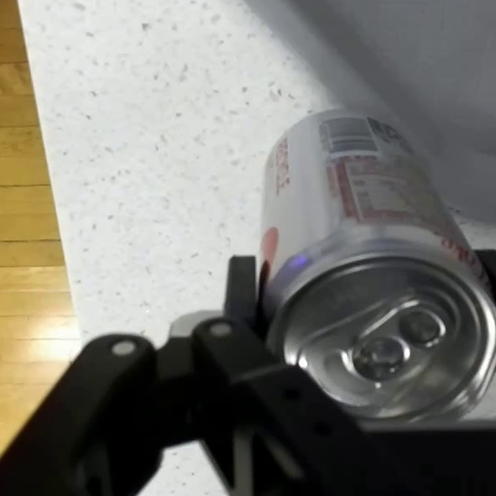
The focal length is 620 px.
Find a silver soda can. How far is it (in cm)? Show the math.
Pixel: (382, 315)
Edges: (261, 270), (479, 262)
Size in the image = √((479 - 261)² + (270 - 262)²) = 218 px
Actual size ≈ 5.2 cm
Depth = focal length · actual size / size in the image = 620 · 5.2 / 218 = 14.8 cm
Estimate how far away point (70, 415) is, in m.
0.098
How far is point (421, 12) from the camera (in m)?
0.222
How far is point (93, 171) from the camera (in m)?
0.253
